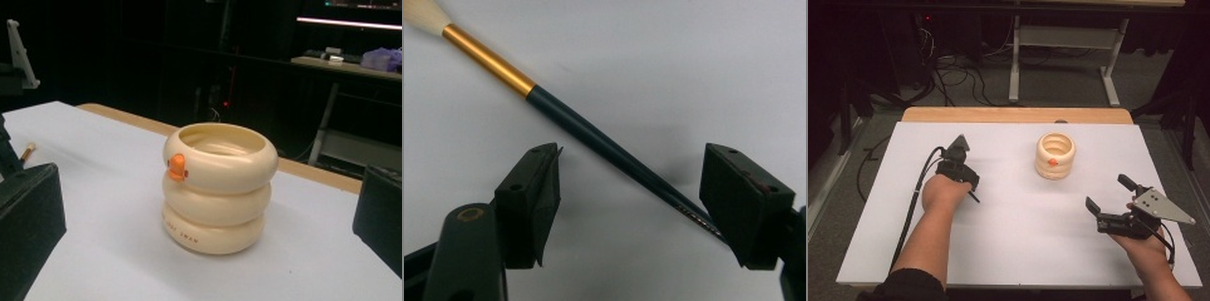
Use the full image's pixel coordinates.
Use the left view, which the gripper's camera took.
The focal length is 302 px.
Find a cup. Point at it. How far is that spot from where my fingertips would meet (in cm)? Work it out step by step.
Where the fingertips would meet: pixel (207, 183), depth ≈ 11.2 cm
Cup: pixel (217, 188), depth ≈ 23.8 cm
Ahead = object depth - fingertip depth = 23.8 - 11.2 = 12.6 cm
Right of the fingertips ≈ 1.7 cm
Down from the fingertips ≈ 1.1 cm
Distance = sqrt(ahead^2 + right^2 + down^2) = sqrt(12.6^2 + 1.7^2 + 1.1^2) = 12.8 cm
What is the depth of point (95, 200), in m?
0.345
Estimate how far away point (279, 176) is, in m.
0.428
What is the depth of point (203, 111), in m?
1.959
